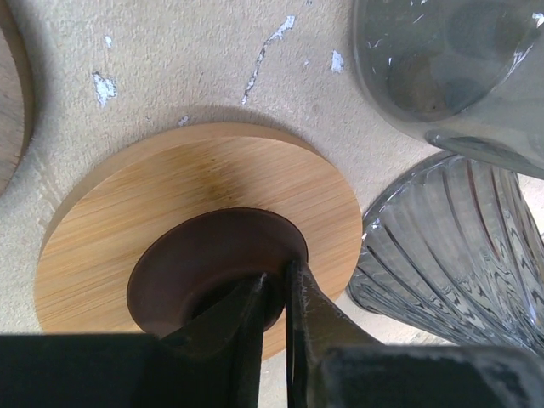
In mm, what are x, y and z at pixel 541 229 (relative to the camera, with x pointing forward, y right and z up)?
(223, 177, -16)

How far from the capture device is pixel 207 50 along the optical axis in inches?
4.21

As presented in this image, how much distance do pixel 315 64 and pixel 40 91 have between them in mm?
79

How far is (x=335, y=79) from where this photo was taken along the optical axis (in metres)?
0.123

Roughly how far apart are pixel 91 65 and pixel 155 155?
0.028 metres

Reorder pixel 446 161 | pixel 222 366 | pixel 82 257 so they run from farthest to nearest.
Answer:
1. pixel 446 161
2. pixel 82 257
3. pixel 222 366

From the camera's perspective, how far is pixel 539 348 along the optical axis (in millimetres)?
124

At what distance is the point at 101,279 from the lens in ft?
0.393

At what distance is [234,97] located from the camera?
117 mm

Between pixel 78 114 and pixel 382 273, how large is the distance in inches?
5.70

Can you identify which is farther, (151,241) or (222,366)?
(151,241)

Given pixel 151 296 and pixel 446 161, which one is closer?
pixel 151 296

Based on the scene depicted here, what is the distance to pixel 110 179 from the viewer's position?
0.103 metres

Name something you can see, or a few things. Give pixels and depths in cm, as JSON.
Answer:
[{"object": "dark brown disc", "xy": [209, 264], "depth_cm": 12.0}, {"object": "bamboo coaster", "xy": [192, 188], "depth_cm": 11.3}]

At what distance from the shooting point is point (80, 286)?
0.390 ft

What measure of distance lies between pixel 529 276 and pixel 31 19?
0.605ft

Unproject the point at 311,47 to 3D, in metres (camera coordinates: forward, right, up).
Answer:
(0.115, 0.013, 0.050)

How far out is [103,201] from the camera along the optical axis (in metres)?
0.106
